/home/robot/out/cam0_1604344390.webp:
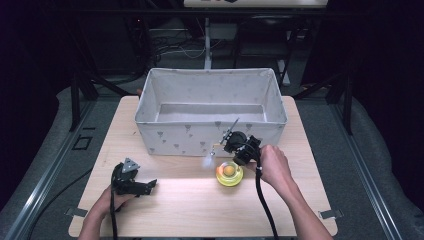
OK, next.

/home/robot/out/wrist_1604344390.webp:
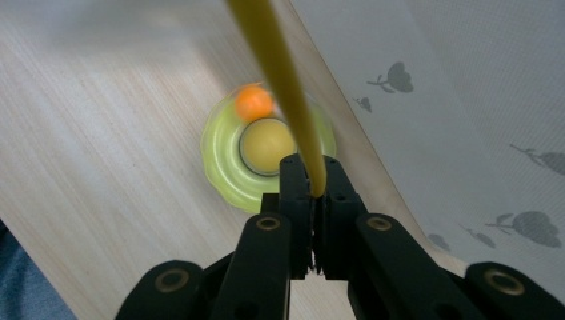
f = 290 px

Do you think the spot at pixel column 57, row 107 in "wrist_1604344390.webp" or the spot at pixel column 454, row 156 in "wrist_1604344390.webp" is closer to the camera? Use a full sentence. Of the spot at pixel column 57, row 107 in "wrist_1604344390.webp" and the spot at pixel column 454, row 156 in "wrist_1604344390.webp", the lower depth value goes to the spot at pixel column 454, row 156 in "wrist_1604344390.webp".
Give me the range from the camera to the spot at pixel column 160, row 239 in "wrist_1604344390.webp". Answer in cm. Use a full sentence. The scene depth at the spot at pixel column 160, row 239 in "wrist_1604344390.webp" is 22.1 cm.
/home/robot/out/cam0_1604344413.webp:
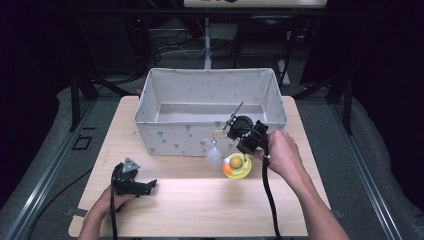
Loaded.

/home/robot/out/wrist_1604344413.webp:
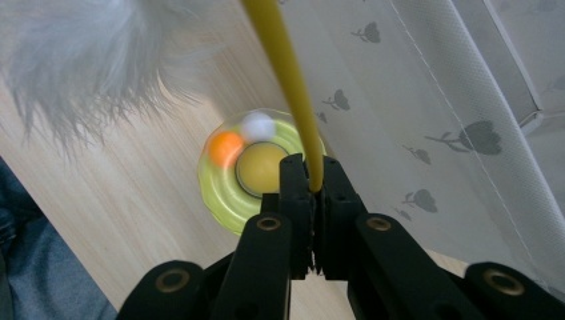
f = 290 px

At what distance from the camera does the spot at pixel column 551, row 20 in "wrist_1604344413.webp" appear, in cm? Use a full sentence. Looking through the camera, the spot at pixel column 551, row 20 in "wrist_1604344413.webp" is about 31.9 cm away.
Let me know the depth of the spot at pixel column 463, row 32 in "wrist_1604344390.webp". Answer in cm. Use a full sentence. Relative to the camera, the spot at pixel column 463, row 32 in "wrist_1604344390.webp" sits at a depth of 11.4 cm.
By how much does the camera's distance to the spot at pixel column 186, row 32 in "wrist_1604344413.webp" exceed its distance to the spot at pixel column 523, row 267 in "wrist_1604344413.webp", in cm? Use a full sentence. Along the depth axis, the spot at pixel column 186, row 32 in "wrist_1604344413.webp" lies beyond the spot at pixel column 523, row 267 in "wrist_1604344413.webp" by 12.7 cm.
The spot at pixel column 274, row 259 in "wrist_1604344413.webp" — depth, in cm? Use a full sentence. Measured from the camera, the spot at pixel column 274, row 259 in "wrist_1604344413.webp" is 6.2 cm away.
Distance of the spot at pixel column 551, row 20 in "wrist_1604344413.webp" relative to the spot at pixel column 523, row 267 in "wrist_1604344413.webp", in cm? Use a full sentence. A string stretched from the spot at pixel column 523, row 267 in "wrist_1604344413.webp" to the spot at pixel column 551, row 20 in "wrist_1604344413.webp" would measure 31.0 cm.
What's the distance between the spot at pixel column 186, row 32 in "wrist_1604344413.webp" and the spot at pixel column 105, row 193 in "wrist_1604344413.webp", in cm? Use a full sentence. Measured in 3D, the distance from the spot at pixel column 186, row 32 in "wrist_1604344413.webp" to the spot at pixel column 105, row 193 in "wrist_1604344413.webp" is 17.5 cm.
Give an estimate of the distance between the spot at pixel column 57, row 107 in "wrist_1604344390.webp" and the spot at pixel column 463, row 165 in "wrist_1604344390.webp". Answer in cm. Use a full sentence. The Euclidean distance from the spot at pixel column 57, row 107 in "wrist_1604344390.webp" to the spot at pixel column 463, row 165 in "wrist_1604344390.webp" measures 27.1 cm.
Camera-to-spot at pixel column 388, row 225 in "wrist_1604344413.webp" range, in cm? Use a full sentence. Seen from the camera, the spot at pixel column 388, row 225 in "wrist_1604344413.webp" lies at a depth of 7.3 cm.
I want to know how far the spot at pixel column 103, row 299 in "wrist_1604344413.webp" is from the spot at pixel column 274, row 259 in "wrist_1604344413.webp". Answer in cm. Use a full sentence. The direct distance between the spot at pixel column 103, row 299 in "wrist_1604344413.webp" and the spot at pixel column 274, row 259 in "wrist_1604344413.webp" works out to 30.4 cm.
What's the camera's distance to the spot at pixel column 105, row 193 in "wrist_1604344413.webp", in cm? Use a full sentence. The spot at pixel column 105, row 193 in "wrist_1604344413.webp" is at a depth of 27.0 cm.
